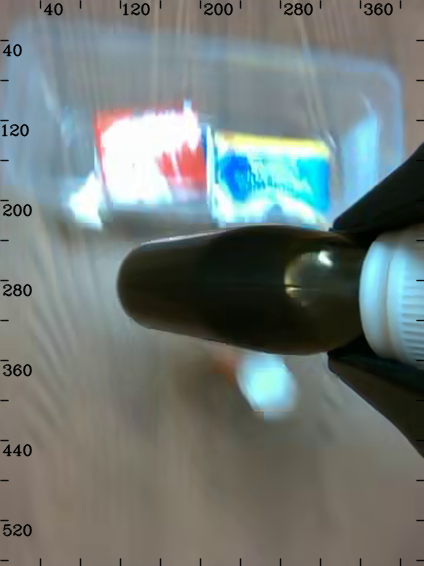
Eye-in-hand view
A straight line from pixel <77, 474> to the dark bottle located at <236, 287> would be 34.4cm long.
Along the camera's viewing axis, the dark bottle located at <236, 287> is 9.1cm out.
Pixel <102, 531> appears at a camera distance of 34.9cm.
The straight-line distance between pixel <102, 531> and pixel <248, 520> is 14.0cm.
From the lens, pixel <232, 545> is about 36.1cm away.
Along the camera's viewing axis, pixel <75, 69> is 40.0cm out.
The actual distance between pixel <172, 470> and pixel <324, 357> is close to 18.8cm.
